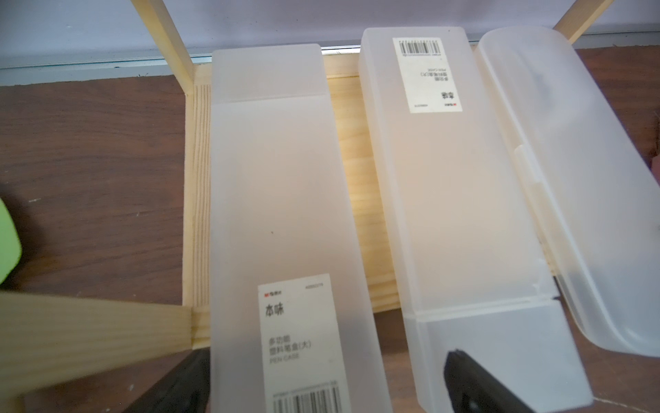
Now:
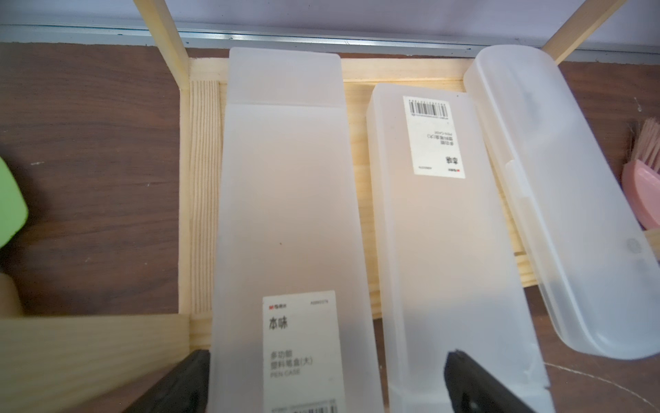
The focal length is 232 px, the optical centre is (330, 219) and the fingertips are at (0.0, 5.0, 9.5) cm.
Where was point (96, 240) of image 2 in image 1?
[87, 273]
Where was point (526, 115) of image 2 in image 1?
[538, 98]
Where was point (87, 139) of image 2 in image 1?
[80, 173]
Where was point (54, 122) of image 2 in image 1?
[51, 158]
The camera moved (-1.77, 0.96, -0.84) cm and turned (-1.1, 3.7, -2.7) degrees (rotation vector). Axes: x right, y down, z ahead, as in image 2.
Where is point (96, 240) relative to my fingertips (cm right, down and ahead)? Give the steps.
In image 1: (87, 273)
Lens distortion: small
Without the rotation = (87, 273) rotated by (1.1, -3.7, 2.7) degrees = (52, 260)
Parallax in x = 52 - 96 = -44 px
Pixels from centre = 52 - 330 = -278 px
Depth = (focal length * move right - pixels from centre * move ahead) / parallax = (232 * (-1.77) - (-278) * (-0.84)) / (-44) = (-410.64 - 233.52) / (-44) = -644.16 / (-44) = 14.6 cm
Right of the camera = (x - centre x) * depth / focal length = (96 - 330) * 14.6 / 232 = -14.7 cm
Down from the camera = (y - centre y) * depth / focal length = (240 - 219) * 14.6 / 232 = 1.3 cm
From the fingertips = (right, down, depth) - fingertips = (-14.7, 1.3, 14.6) - (0.0, 5.0, 9.5) = (-14.7, -3.7, 5.1) cm
Between the fingers? no
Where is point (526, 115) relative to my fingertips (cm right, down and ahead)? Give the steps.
In image 1: (538, 98)
Lens distortion: small
Without the rotation = (538, 98) rotated by (1.1, -3.7, 2.7) degrees = (519, 108)
Parallax in x = 519 - 526 = -7 px, too small to triangulate
Estimated depth ~ 17.1 cm
Right of the camera ~ 14.5 cm
Down from the camera ~ -7.2 cm
From the fingertips = (right, down, depth) - fingertips = (14.5, -7.2, 17.1) - (0.0, 5.0, 9.5) = (14.5, -12.2, 7.6) cm
Between the fingers? no
